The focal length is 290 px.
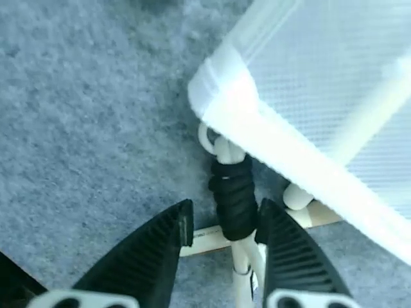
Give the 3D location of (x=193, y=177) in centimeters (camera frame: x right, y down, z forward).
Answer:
(-0.9, 1.0, 12.8)

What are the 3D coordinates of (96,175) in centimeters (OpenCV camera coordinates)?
(-5.2, 0.9, 12.9)

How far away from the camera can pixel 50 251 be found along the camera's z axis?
15.2 cm

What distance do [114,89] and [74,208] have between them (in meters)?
0.064

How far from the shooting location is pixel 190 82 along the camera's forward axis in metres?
0.110

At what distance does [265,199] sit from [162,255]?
52 millimetres

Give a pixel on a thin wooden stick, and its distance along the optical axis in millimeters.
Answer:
(207, 238), 136 millimeters

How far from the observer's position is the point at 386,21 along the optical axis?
9.8cm

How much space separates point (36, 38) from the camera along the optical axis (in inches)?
4.14

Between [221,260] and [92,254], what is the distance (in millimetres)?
67

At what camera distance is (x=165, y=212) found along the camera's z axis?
0.113m

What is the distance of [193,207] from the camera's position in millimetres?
135

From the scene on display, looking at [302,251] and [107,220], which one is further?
[107,220]

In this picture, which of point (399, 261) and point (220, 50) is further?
point (399, 261)

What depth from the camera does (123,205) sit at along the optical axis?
5.36 inches

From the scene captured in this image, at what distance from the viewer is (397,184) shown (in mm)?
126

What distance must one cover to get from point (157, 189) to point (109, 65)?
56 millimetres

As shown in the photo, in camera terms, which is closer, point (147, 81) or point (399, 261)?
point (147, 81)
